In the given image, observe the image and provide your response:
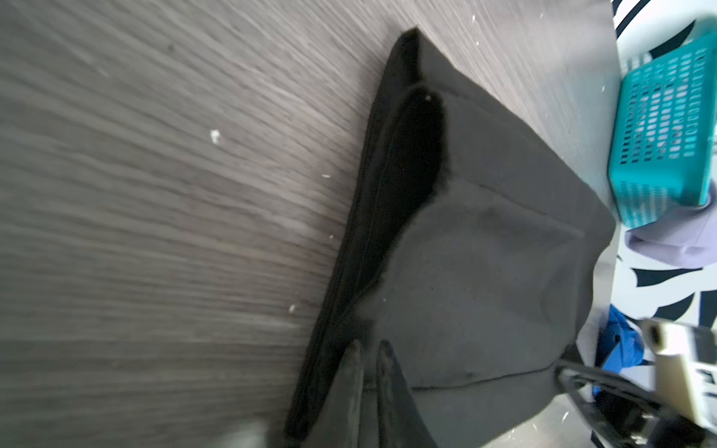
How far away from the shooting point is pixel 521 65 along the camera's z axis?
19.0 centimetres

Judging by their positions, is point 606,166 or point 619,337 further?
point 619,337

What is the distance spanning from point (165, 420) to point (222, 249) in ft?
0.15

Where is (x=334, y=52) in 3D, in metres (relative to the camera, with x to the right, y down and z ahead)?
(-0.011, -0.056, 0.091)

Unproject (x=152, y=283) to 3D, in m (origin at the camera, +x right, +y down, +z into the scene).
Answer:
(-0.054, 0.016, 0.064)

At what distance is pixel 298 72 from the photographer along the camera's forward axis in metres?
0.08

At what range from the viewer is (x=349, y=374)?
0.250 ft

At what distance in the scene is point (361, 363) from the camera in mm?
86

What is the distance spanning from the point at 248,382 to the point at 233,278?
1.30 inches

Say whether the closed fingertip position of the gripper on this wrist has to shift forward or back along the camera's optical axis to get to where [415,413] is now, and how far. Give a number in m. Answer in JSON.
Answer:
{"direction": "back", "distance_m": 0.033}

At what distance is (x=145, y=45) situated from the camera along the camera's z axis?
60 millimetres

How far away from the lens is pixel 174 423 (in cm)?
6.9

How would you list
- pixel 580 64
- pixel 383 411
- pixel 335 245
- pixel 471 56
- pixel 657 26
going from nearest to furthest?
pixel 383 411 < pixel 335 245 < pixel 471 56 < pixel 580 64 < pixel 657 26

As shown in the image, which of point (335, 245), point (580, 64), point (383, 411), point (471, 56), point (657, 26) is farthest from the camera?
point (657, 26)

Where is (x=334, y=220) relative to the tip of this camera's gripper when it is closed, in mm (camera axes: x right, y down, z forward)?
(-12, -49, 1)

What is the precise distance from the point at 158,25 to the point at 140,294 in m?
0.06

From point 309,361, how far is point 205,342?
0.129 feet

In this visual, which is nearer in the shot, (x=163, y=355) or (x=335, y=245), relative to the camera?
(x=163, y=355)

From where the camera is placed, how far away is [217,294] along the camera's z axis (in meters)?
0.07

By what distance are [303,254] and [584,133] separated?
0.40m

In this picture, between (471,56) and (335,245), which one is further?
(471,56)

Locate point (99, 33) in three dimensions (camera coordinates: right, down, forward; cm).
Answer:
(-5.9, -3.8, 5.6)

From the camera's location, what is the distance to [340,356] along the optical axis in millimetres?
97

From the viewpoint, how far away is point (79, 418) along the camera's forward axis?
58mm

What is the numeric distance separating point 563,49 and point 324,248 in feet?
1.01

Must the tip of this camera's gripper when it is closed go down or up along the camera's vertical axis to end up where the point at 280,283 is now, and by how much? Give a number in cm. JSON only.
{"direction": "up", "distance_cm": 2.9}

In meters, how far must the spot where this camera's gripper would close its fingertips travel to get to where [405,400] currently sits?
0.03
